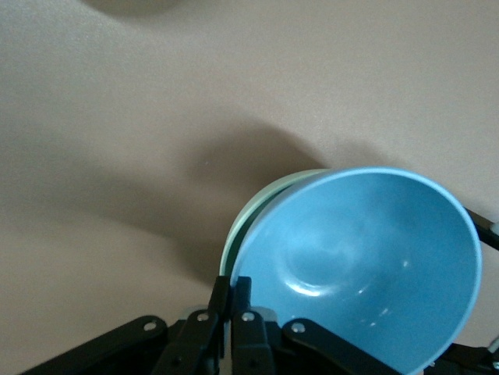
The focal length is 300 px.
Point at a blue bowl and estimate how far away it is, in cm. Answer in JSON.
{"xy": [368, 253], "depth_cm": 19.7}
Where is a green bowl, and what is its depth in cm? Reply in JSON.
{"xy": [262, 198], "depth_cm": 19.2}
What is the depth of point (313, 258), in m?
0.199
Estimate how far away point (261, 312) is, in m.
0.134
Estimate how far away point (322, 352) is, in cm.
9.6
